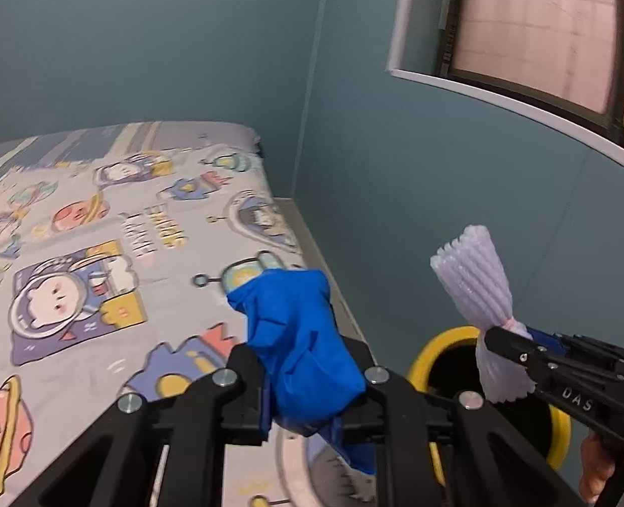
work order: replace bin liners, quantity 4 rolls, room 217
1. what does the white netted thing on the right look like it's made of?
soft plastic foam
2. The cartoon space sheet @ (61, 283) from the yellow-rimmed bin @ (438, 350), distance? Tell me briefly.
I'd say 62 cm.
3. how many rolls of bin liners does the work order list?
4 rolls
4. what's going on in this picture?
a black gripper holds something blue and crumpled over a bed with cartoon bedding, while another gripper on the right holds a white foam net near a round bin with a yellow rim.
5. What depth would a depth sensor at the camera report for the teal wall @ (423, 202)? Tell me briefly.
It's 75 cm away.
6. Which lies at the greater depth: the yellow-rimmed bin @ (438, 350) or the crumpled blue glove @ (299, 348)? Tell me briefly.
The yellow-rimmed bin is further away.
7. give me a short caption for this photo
black grippers hold a crumpled blue item and a white foam net beside a bed.
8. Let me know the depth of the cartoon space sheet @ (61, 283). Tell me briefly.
Approximately 42 cm.
